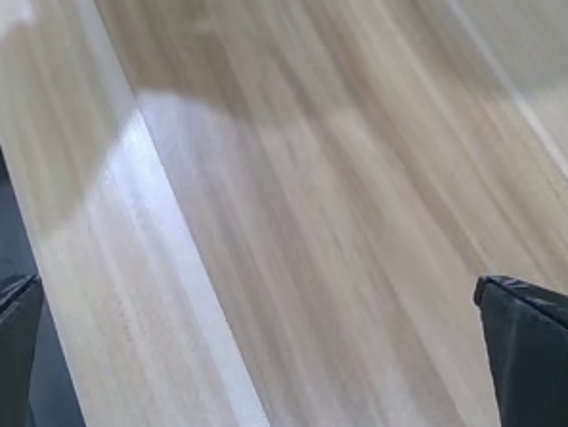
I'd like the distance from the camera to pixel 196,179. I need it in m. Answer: 0.274
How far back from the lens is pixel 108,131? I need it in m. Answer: 0.280
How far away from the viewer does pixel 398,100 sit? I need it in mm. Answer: 301
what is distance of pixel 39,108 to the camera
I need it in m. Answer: 0.282
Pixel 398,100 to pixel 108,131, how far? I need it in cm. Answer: 11.2
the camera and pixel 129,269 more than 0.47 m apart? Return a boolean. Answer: False
